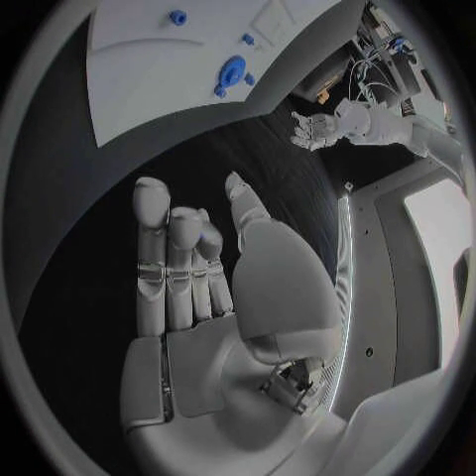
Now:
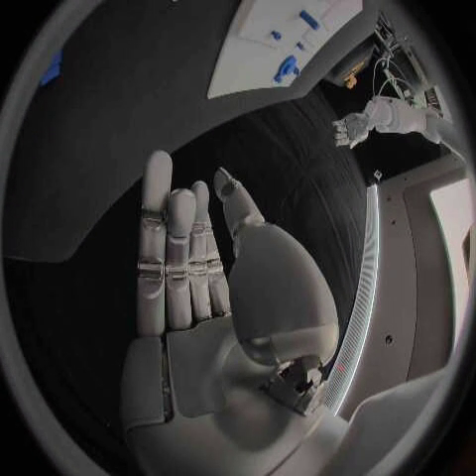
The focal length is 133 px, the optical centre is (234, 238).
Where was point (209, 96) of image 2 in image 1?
[99, 142]
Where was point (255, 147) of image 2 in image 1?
[212, 171]
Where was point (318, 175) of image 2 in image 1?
[286, 194]
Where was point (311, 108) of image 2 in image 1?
[280, 123]
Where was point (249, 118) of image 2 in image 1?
[207, 138]
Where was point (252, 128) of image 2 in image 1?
[210, 149]
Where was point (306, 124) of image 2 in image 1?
[274, 140]
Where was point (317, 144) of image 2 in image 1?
[286, 161]
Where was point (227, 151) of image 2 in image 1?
[178, 180]
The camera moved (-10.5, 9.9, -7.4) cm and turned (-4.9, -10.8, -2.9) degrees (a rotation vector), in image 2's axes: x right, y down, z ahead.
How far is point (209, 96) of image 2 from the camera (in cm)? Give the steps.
Same point in image 1: (99, 142)
Lens distortion: too large to triangulate
Depth by eye ≈ 20.1 cm
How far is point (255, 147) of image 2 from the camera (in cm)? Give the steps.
Same point in image 1: (212, 171)
Lens distortion: too large to triangulate
Depth by eye ≈ 75.1 cm
